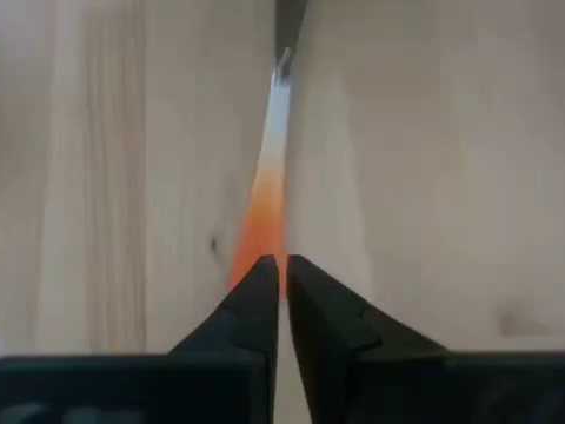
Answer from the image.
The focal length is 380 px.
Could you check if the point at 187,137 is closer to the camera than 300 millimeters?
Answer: yes
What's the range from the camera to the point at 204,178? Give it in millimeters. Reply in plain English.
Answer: The camera is separated from the point at 204,178 by 167 millimeters.
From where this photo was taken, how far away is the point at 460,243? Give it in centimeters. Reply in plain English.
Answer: From the lens, the point at 460,243 is about 16.3 centimeters away.
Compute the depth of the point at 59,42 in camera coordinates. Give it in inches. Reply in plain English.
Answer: From the lens, the point at 59,42 is about 7.2 inches away.
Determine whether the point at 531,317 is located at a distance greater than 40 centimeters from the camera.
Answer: no
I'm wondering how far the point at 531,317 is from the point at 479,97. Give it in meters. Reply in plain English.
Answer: Taking depth into account, the point at 479,97 and the point at 531,317 are 0.096 meters apart.
